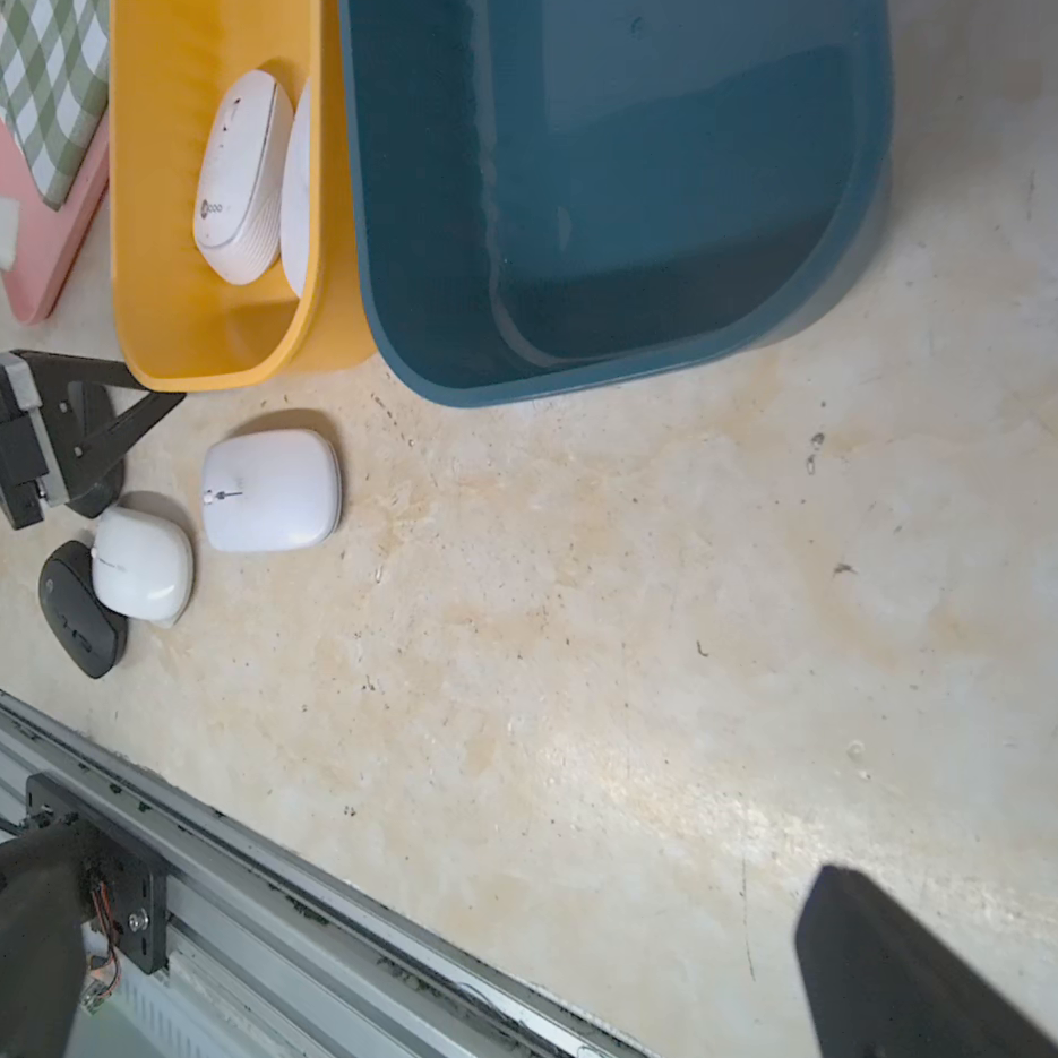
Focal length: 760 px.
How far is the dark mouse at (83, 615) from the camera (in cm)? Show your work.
Physical size ≈ 8.3 cm
Opposite edges: (52, 554), (111, 667)
Size in pixels = sqrt((111 - 52)^2 + (667 - 554)^2) = 127 px
Depth = focal length * physical size / size in pixels = 760 * 8.3 / 127 = 49.7 cm
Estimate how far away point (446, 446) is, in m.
0.32
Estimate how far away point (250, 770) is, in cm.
42.2
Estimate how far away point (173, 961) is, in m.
0.46
